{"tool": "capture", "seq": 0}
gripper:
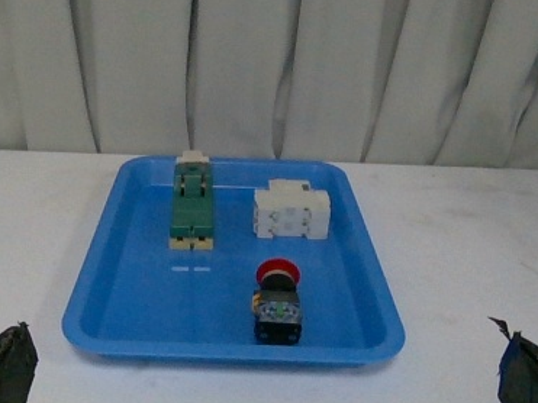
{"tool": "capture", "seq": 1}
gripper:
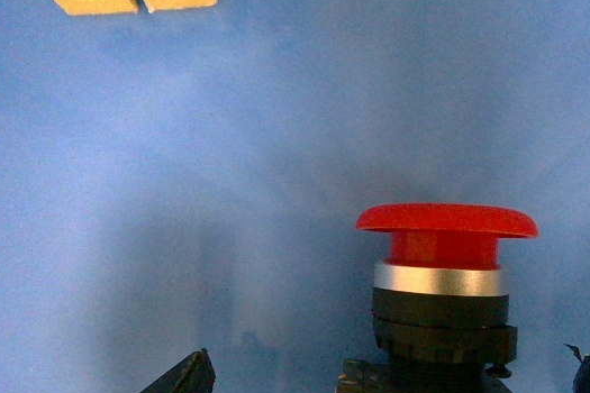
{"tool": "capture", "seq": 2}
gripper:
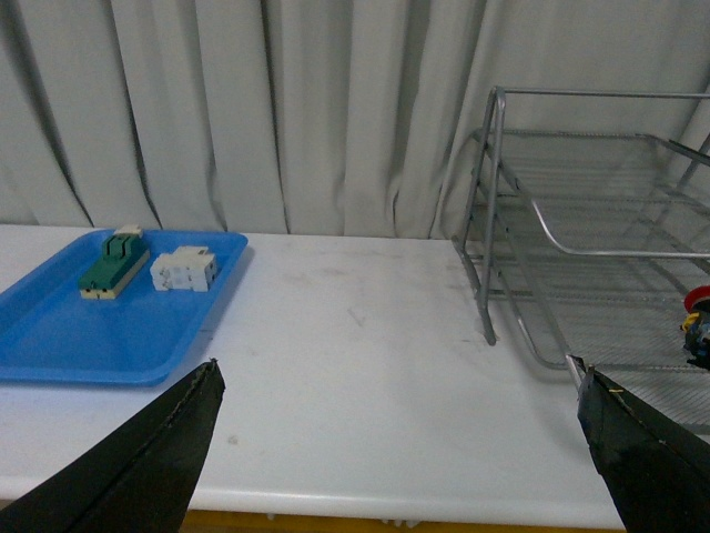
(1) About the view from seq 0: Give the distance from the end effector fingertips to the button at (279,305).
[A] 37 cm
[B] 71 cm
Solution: A
